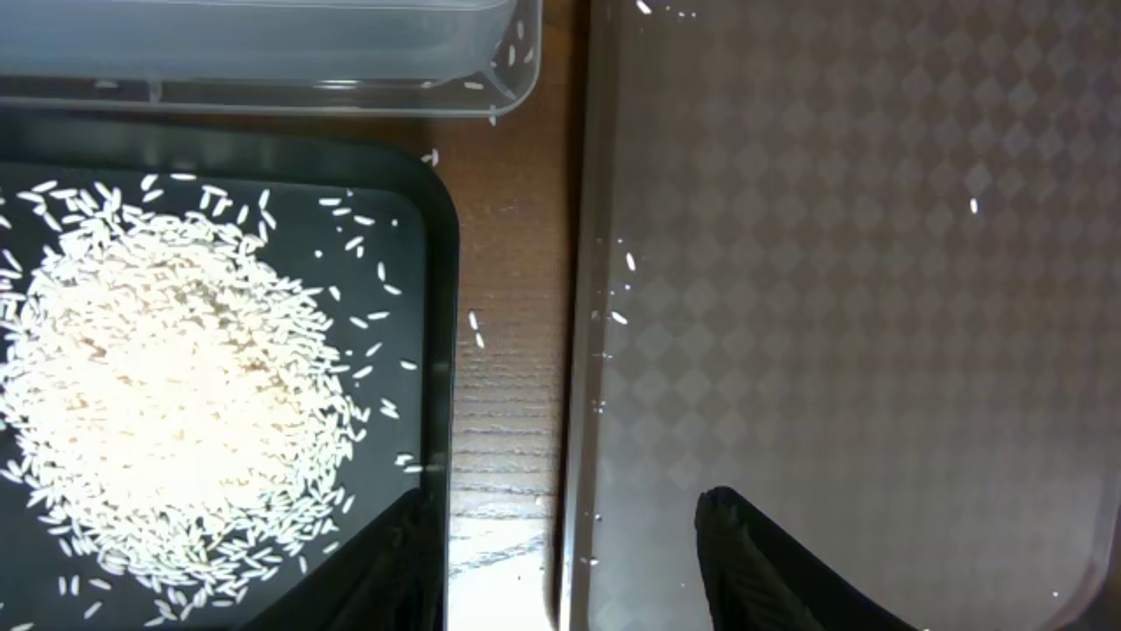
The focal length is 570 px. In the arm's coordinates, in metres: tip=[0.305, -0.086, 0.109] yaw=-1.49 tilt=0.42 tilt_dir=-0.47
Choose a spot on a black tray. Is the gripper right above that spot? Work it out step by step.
Black tray: at (67, 149)
Spot straight below the gripper: (489, 374)
Offset right in the picture ≈ -0.128 m
Offset up in the picture ≈ 0.076 m
Picture right, in the arm's axes = (cos(yaw), sin(yaw)) = (cos(-1.49), sin(-1.49)) = (0.081, -0.997)
Picture up, in the arm's axes = (-sin(yaw), cos(yaw)) = (0.997, 0.081)
Move = offset right * picture right + offset up * picture up = -0.128 * (0.081, -0.997) + 0.076 * (0.997, 0.081) = (0.065, 0.134) m
Goal = tip + move = (0.305, -0.086) + (0.065, 0.134) = (0.370, 0.048) m
Length of the move = sqrt(0.065^2 + 0.134^2) = 0.149 m
Lined up (within 0.02 m)? 0.149 >= 0.02, so no
